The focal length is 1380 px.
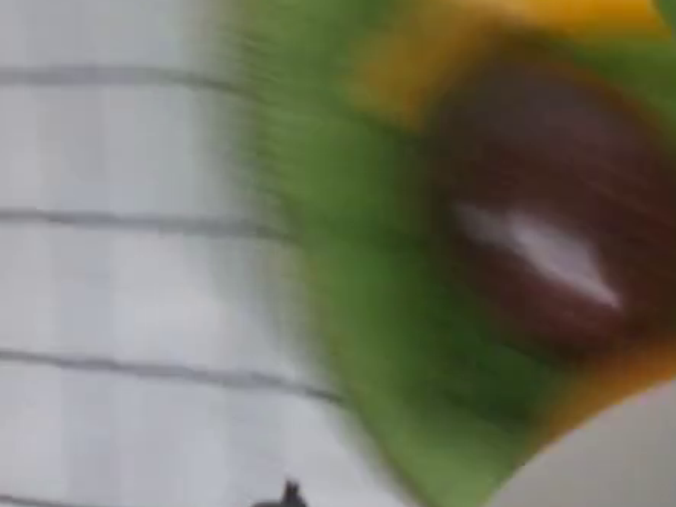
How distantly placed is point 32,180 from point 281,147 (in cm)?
8.2

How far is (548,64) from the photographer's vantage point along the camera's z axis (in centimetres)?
31.1

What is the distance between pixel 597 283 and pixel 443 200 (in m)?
0.041

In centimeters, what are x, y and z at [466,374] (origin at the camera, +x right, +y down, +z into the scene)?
(3.0, 2.9, 33.8)

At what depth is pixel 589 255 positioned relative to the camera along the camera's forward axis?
0.969 ft

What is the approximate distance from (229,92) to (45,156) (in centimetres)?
6.1

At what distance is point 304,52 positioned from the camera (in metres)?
0.357

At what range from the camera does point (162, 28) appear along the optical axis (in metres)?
0.387

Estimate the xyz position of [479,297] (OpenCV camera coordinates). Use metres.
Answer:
(0.031, 0.010, 0.317)

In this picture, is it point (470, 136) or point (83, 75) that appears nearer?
point (470, 136)

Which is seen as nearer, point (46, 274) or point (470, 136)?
point (470, 136)

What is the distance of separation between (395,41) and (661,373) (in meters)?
0.101

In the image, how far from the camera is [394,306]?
0.345m

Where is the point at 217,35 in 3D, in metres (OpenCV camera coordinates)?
(-0.033, -0.059, 0.378)

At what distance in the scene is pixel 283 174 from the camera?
1.184 ft

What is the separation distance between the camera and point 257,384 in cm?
37.7

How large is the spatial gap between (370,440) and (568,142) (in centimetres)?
9.2

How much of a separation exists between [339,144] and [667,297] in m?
0.091

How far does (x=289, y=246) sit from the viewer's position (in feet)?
1.185

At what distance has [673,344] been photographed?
0.303m
